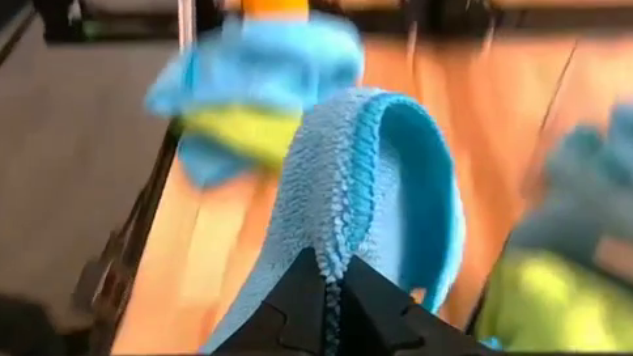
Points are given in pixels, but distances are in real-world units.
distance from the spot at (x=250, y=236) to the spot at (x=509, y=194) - 0.290 m
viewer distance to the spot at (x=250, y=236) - 0.462 m
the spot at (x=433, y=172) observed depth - 0.171 m
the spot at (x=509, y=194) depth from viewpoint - 0.481 m
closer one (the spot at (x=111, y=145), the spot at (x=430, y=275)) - the spot at (x=430, y=275)
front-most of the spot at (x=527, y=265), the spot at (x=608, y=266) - the spot at (x=527, y=265)
